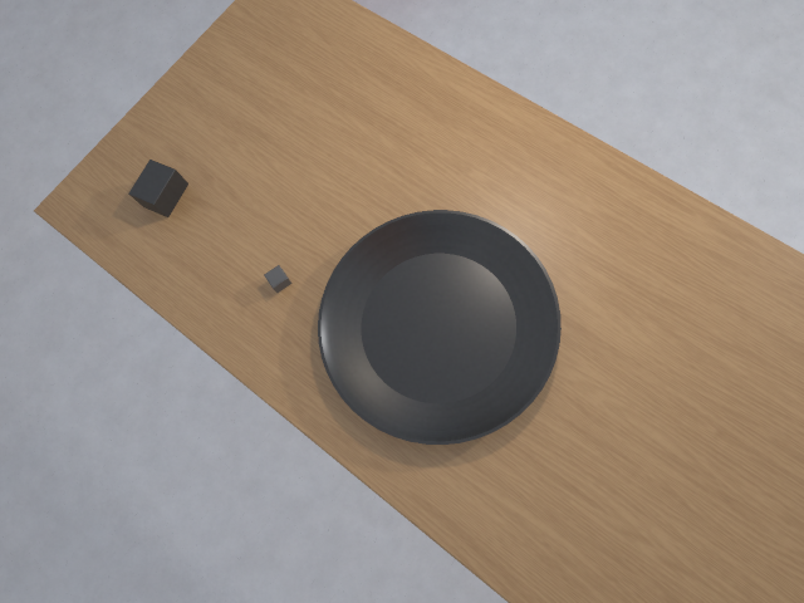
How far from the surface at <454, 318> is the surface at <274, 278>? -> 22 centimeters
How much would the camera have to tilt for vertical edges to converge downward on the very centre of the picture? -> 18°
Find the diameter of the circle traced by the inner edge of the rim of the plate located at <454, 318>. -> 27 centimeters
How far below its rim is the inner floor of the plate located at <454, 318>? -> 2 centimeters
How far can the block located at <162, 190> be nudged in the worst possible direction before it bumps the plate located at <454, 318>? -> 24 centimeters
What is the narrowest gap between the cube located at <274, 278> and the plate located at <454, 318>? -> 5 centimeters
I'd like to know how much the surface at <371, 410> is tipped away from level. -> 30°
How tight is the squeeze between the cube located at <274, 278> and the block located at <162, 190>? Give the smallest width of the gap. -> 17 centimeters
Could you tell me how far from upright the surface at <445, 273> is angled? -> 90°
